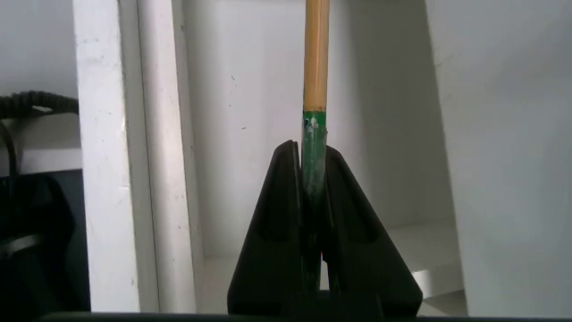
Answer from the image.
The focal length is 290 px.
Operator: What's the camera's distance to the spot at (378,163) in inches? Round it.
Robot: I'd say 13 in.
Operator: Could you tell me how far apart the spot at (96,68) and the spot at (217,170) really are in inches? Round it.
Robot: It comes to 7 in.
Operator: Which is closest to the camera between the spot at (222,55) and the spot at (96,68)?
Robot: That's the spot at (96,68).
